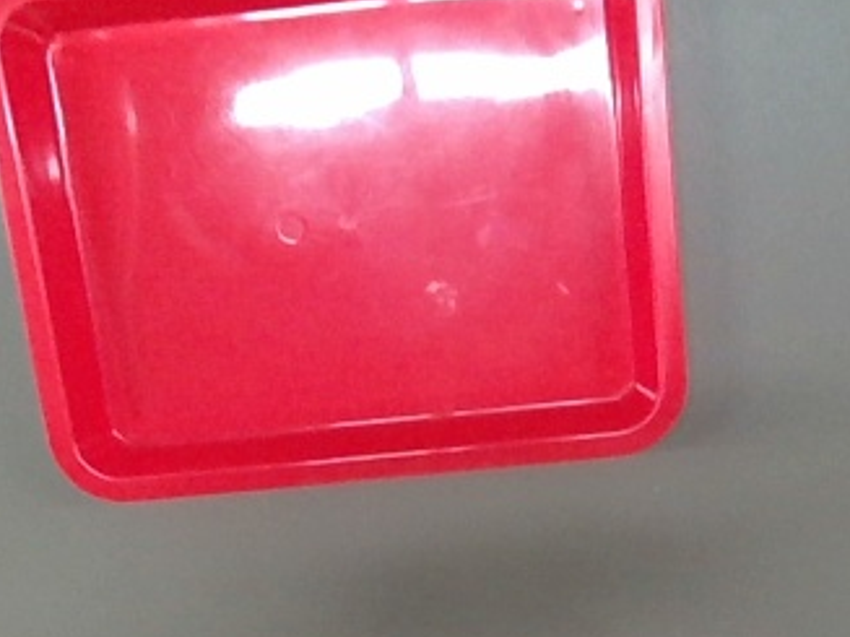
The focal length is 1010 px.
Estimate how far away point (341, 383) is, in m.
0.544
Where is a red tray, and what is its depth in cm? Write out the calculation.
Position in the image: (339, 201)
Edges: (11, 240), (671, 175)
Apparent size = √((671 - 11)² + (240 - 175)²) = 663 px
Actual size ≈ 33.0 cm
Distance from the camera = focal length × actual size / apparent size = 1010 × 33.0 / 663 = 50.3 cm
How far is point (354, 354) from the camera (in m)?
0.541
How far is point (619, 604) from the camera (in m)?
0.571
